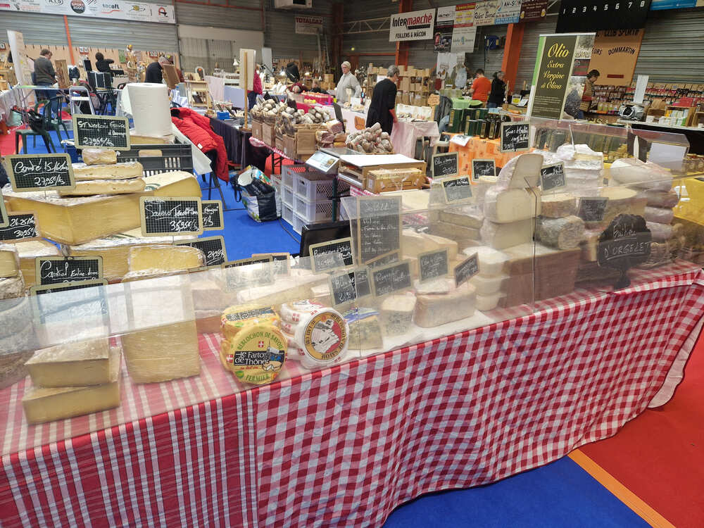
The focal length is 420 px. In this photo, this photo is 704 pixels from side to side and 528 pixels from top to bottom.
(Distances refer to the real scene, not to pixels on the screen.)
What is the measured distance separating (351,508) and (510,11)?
14705 mm

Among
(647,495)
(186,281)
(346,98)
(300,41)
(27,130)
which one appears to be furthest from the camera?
(300,41)

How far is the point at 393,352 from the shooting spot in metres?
1.60

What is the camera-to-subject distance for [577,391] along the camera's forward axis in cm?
221

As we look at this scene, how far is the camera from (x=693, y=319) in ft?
7.91

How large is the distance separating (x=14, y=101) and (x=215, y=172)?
36.7 feet

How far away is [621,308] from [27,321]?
96.3 inches

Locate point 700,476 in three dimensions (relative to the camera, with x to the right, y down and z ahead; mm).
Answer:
(1810, 1105, 2201)

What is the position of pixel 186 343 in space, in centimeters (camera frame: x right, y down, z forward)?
(-53, 25, 136)

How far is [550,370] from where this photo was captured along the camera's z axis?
80.7 inches

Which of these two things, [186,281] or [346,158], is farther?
[346,158]

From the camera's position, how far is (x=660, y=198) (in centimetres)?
229

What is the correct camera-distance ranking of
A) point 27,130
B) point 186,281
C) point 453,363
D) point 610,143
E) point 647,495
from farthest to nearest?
point 27,130, point 610,143, point 647,495, point 453,363, point 186,281

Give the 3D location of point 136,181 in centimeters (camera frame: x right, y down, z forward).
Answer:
(-94, -36, 185)

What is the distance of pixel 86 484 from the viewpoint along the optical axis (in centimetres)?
119

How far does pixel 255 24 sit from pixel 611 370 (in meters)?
22.4

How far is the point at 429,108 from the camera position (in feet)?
26.3

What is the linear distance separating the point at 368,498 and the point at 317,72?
2031 centimetres

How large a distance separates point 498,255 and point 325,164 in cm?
300

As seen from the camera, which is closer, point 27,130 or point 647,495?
point 647,495

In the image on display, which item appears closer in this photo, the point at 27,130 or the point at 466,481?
the point at 466,481

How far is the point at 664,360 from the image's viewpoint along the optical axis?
8.28 feet

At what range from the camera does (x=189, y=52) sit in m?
19.2
